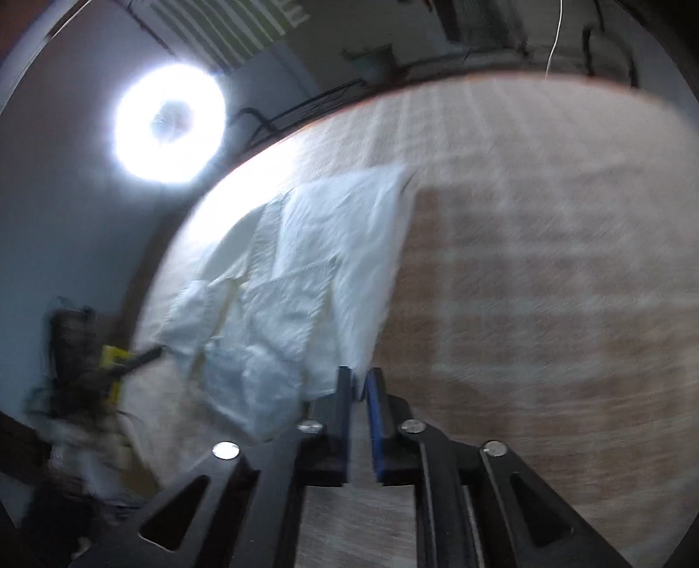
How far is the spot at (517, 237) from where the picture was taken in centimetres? 15.4 cm
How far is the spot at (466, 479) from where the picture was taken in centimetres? 6.1 cm
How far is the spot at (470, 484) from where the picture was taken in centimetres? 6.1 cm
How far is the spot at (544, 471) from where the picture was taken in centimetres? 8.9 cm
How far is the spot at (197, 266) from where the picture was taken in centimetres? 37.1 cm
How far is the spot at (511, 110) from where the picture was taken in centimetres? 20.9 cm
